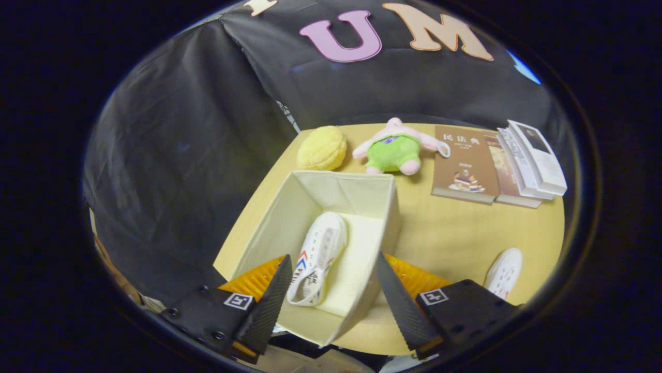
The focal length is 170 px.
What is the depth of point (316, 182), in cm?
31.8
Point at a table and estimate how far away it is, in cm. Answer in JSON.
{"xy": [445, 233], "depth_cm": 29.5}
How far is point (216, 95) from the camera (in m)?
0.478
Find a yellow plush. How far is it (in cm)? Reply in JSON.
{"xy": [322, 149], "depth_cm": 48.7}
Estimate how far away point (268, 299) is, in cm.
7.8
